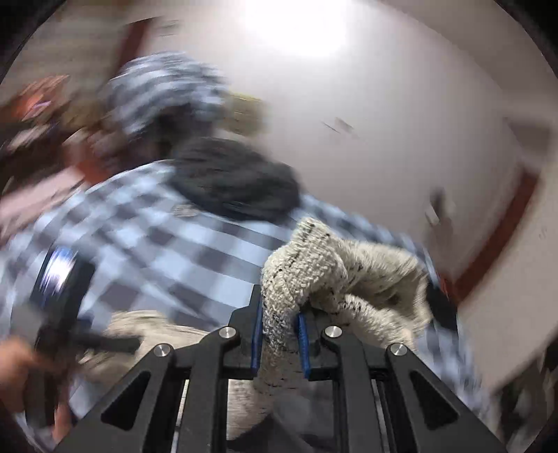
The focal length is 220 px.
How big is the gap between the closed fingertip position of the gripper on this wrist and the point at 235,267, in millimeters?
434

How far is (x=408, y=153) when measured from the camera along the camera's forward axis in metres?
1.83

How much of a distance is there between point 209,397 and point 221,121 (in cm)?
218.0

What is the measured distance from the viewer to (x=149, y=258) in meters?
0.45

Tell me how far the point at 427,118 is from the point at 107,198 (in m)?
2.57

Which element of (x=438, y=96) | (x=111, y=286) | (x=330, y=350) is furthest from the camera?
(x=438, y=96)

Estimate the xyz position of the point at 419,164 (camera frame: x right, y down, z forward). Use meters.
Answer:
(1.481, -0.779, 1.854)

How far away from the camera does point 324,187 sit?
7.338 ft

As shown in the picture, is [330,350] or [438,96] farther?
[438,96]

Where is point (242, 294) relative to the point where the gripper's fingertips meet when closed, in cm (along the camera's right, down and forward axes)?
(-8.8, 9.6, 35.7)

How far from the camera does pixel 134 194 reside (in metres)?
0.62

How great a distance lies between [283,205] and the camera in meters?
0.81

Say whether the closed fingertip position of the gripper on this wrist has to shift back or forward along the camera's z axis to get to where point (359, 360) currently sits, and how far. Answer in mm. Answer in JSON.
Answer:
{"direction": "back", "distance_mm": 65}

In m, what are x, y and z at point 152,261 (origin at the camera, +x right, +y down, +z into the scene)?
(-0.307, 0.056, 0.450)

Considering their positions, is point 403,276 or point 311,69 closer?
point 403,276

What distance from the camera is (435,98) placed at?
4.655 feet

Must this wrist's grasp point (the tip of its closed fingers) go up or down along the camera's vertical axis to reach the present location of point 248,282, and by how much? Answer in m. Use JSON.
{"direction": "down", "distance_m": 0.074}

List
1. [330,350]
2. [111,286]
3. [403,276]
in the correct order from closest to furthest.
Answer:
[330,350] → [403,276] → [111,286]

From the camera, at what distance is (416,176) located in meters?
1.92

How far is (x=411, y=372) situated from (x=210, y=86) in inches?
72.03

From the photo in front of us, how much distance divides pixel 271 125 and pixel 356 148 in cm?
89.2

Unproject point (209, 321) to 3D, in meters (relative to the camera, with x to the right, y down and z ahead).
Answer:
(-0.143, 0.169, 0.393)

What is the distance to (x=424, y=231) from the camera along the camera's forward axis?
7.211 ft

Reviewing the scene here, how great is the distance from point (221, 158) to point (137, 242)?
0.50 meters

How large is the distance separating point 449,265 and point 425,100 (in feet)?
7.06

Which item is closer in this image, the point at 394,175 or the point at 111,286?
the point at 111,286

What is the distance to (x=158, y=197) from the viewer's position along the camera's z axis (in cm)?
65.7
